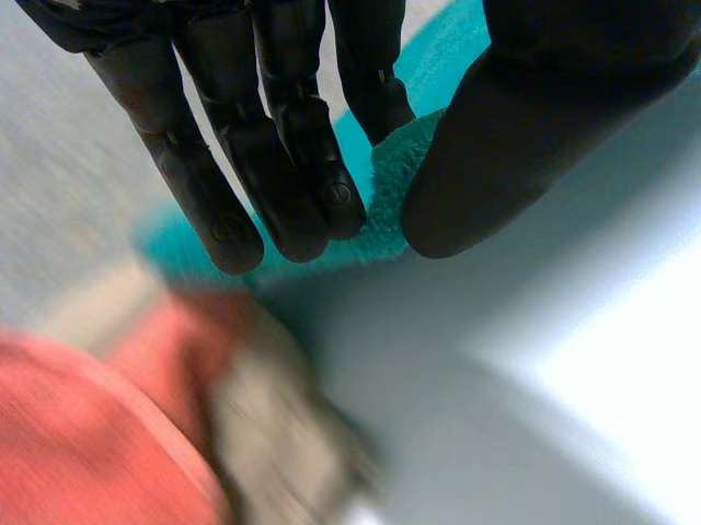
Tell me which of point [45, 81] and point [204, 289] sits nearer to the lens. Point [204, 289].
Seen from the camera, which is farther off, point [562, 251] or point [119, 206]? Point [119, 206].
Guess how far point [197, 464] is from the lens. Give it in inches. ~7.3 in.
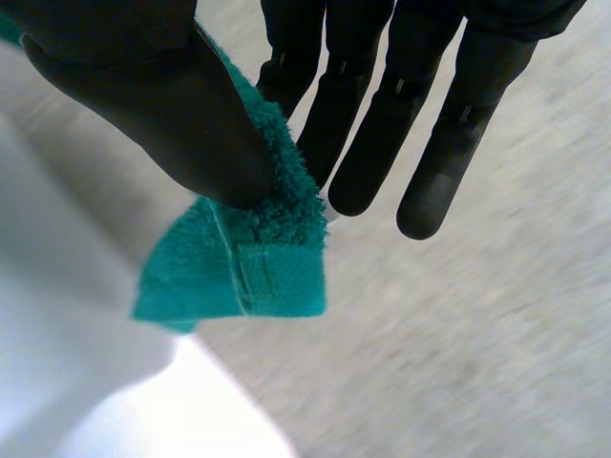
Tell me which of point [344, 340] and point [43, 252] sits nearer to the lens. Point [43, 252].
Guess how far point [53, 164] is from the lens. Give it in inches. ~21.7 in.
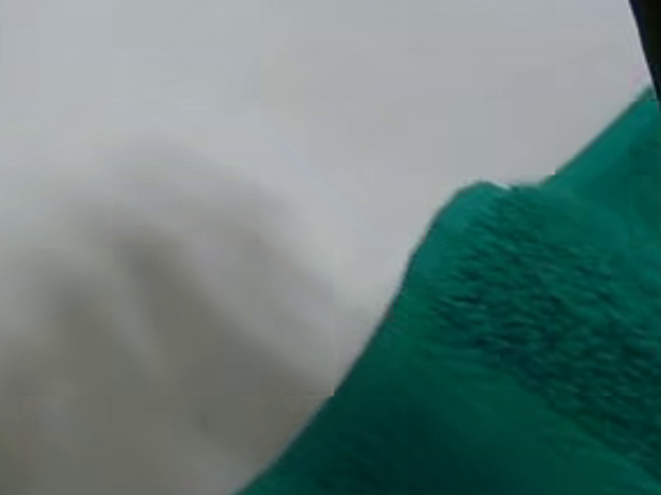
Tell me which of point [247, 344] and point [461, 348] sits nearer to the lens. Point [461, 348].
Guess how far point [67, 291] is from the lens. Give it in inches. ~9.3 in.
